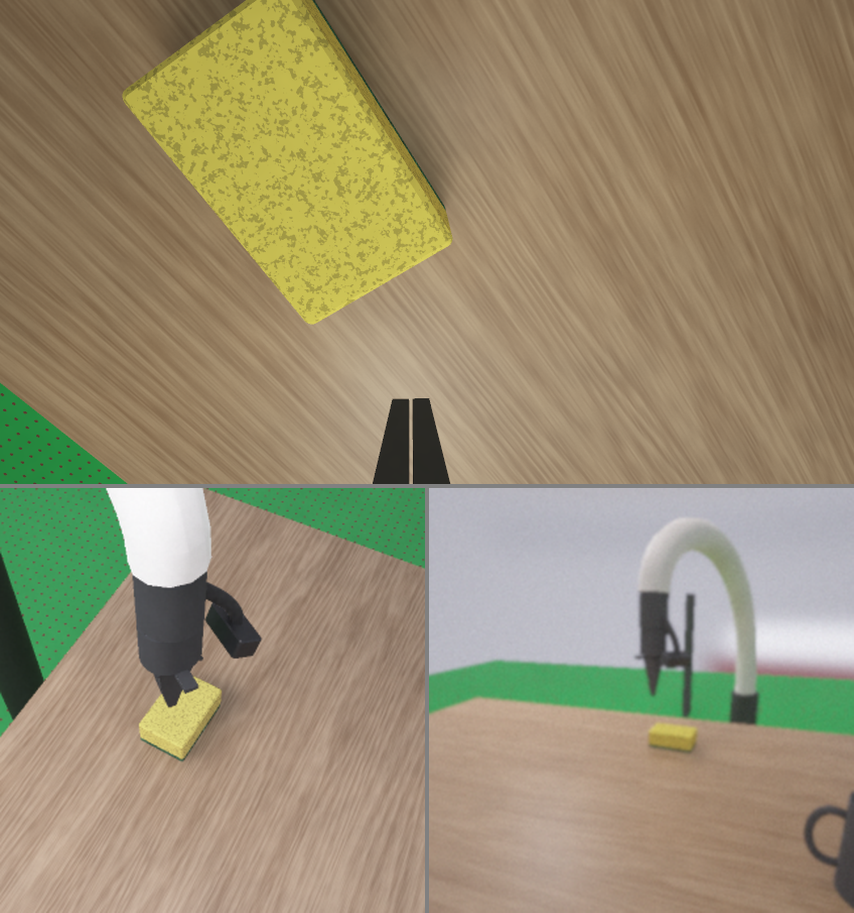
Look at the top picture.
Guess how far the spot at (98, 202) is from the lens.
Approx. 187 mm.
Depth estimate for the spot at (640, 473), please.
Approx. 249 mm.
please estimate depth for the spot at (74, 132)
Approx. 178 mm.
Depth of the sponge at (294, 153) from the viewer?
Approx. 147 mm.
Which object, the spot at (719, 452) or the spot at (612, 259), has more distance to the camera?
The spot at (719, 452).
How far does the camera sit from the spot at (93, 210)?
Approx. 189 mm.
